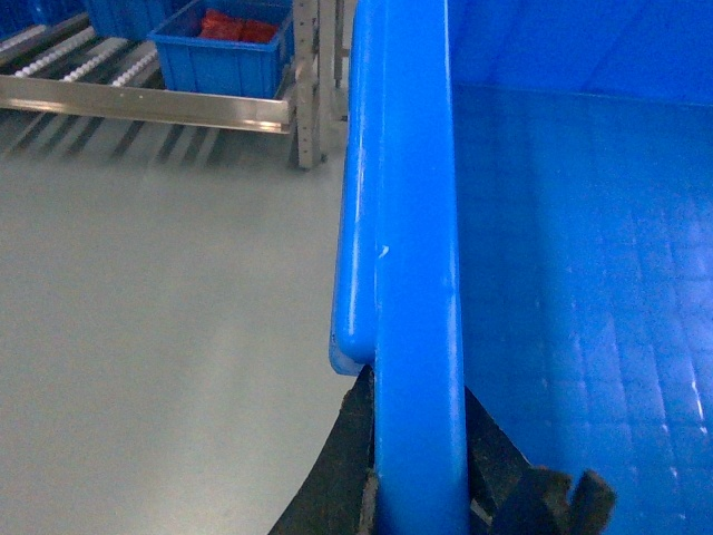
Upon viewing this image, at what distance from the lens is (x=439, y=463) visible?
0.231ft

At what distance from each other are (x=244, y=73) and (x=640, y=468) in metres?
1.13

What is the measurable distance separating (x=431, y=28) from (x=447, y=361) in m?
0.07

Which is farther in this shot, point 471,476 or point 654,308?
point 654,308

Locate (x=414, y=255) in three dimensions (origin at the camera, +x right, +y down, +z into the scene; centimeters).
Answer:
(0.9, -0.4, 8.0)

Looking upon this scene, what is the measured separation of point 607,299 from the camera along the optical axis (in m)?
0.25

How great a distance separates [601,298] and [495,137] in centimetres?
11.4

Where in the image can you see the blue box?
[217, 61]

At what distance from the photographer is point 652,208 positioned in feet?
0.88

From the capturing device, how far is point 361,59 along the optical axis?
0.10 m

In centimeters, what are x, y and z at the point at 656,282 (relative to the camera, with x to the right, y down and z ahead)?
(16.5, 0.2, 25.4)

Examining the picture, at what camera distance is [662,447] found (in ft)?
0.74

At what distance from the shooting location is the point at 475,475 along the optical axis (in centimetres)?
7.1

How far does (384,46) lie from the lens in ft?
0.30

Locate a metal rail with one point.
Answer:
(145,108)

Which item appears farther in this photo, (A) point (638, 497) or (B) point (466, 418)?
(A) point (638, 497)

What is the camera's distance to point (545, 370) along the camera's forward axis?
0.23 metres

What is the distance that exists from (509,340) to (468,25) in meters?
0.20

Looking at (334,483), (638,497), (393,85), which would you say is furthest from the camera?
(638,497)
